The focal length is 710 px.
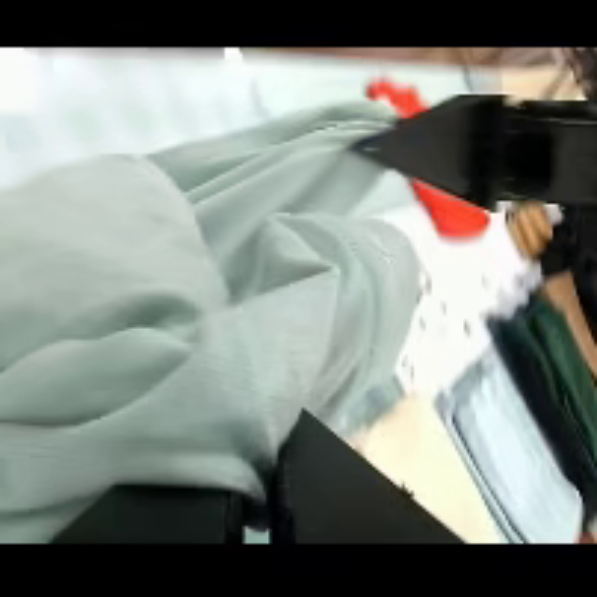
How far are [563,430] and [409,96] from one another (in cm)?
64.2

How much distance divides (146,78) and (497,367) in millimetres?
696

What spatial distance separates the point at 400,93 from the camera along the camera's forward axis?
1263 mm

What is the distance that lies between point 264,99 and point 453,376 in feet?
1.536

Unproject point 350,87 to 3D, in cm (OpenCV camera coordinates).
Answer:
(8.3, -34.0, 115.2)

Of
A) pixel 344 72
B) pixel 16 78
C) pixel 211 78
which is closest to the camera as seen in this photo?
pixel 16 78

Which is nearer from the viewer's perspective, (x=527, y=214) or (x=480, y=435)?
(x=480, y=435)

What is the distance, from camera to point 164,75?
0.810 m

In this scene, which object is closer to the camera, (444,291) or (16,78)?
(16,78)

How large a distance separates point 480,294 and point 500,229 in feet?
0.828

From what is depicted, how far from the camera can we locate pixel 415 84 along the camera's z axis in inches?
53.12

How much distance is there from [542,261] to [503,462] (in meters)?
0.555

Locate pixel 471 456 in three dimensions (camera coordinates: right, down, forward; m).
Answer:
(0.231, 0.212, 0.960)

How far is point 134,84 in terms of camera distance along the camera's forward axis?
2.515 ft

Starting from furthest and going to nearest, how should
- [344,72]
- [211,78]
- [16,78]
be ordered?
[344,72], [211,78], [16,78]

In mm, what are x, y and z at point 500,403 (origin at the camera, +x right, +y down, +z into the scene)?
(307, 160, 1090)

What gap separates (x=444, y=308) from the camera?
3.588ft

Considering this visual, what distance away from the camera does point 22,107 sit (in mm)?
636

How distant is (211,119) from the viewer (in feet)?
2.780

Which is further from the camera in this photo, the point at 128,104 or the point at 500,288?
the point at 500,288

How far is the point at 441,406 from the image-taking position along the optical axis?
3.146ft

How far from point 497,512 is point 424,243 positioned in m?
0.420

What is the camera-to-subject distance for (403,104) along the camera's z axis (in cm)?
125.4
